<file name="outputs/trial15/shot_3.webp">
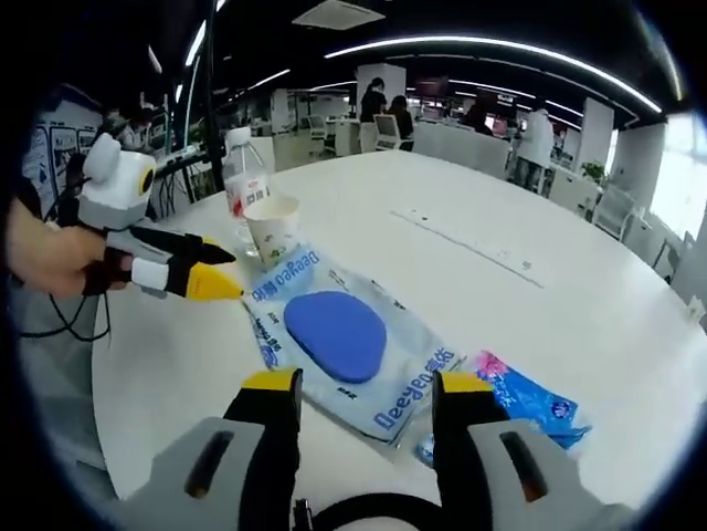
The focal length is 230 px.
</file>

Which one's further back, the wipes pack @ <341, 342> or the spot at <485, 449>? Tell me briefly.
the wipes pack @ <341, 342>
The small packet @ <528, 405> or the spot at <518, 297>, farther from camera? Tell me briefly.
I think the spot at <518, 297>.
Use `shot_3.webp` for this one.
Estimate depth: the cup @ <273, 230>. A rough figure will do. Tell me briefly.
Roughly 229 millimeters from the viewpoint.
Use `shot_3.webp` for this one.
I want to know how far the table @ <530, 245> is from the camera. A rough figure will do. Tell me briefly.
I'd estimate 358 millimeters.
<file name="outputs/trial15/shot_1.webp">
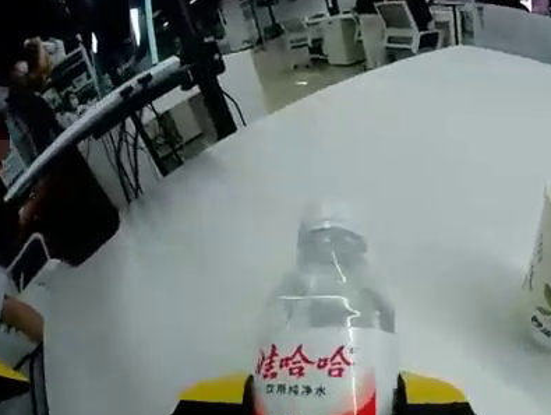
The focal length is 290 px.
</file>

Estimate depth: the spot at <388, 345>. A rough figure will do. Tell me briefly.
Depth: 85 millimeters.
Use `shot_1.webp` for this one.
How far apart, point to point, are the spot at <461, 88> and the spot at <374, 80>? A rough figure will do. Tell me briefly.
I get 166 millimeters.
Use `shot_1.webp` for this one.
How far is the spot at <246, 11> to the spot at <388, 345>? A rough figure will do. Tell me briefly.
Around 5383 millimeters, point to point.
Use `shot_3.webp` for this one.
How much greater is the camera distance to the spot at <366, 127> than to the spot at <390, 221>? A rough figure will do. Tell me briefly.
The spot at <366, 127> sits 2571 millimeters further back.
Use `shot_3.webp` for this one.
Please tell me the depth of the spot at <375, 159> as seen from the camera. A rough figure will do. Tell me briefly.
I'd say 789 millimeters.
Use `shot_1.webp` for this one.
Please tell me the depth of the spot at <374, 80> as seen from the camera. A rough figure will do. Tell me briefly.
About 503 millimeters.
